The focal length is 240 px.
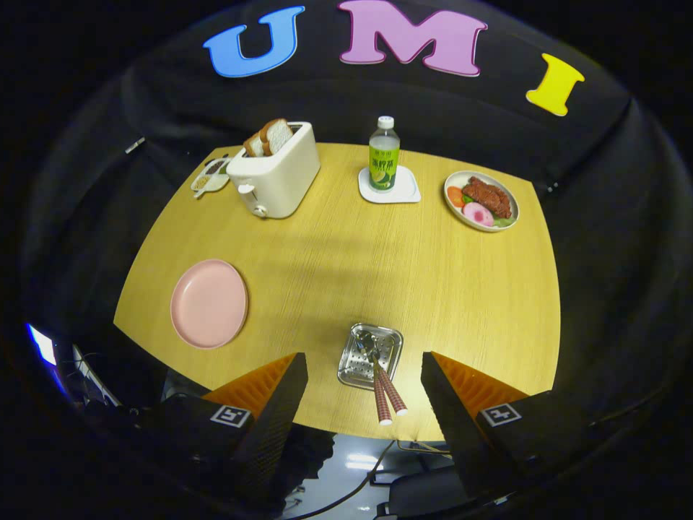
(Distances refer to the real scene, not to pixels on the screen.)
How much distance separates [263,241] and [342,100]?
1.709 ft

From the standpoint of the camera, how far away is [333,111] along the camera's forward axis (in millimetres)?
595

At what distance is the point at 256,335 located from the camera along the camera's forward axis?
0.402 metres

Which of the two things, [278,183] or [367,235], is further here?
[367,235]

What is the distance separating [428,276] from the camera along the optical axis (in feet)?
1.405

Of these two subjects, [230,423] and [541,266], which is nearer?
[230,423]

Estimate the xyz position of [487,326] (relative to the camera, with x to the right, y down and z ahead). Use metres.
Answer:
(0.259, 0.141, 0.365)

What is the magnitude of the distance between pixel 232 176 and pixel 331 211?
239 mm

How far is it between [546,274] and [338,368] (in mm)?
497

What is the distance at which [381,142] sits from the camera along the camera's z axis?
16.11 inches

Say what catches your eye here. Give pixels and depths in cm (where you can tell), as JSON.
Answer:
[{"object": "bottle", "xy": [383, 154], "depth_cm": 42.6}, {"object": "toaster", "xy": [274, 176], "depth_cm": 41.7}, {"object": "small dish", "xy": [208, 179], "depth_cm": 65.7}, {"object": "wire cutlery holder", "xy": [371, 356]}, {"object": "spoon", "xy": [388, 388]}]

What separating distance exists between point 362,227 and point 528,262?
390 mm

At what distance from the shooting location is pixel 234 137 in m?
0.750

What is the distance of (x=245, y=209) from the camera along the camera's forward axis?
570 mm

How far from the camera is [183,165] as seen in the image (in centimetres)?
85.3

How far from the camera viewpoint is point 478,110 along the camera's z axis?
0.461 meters

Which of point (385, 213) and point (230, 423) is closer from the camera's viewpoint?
point (230, 423)

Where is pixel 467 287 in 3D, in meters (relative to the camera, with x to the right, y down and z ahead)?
(0.230, 0.060, 0.407)
